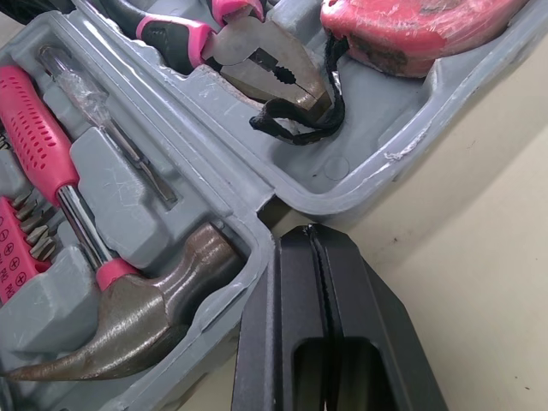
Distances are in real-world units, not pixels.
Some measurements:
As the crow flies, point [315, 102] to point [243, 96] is 0.025m.
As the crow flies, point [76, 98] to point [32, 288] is 0.084m.
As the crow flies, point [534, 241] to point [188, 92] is 0.115m.
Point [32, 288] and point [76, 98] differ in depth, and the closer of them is point [32, 288].
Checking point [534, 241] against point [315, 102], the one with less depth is point [534, 241].
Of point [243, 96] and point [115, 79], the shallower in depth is point [243, 96].
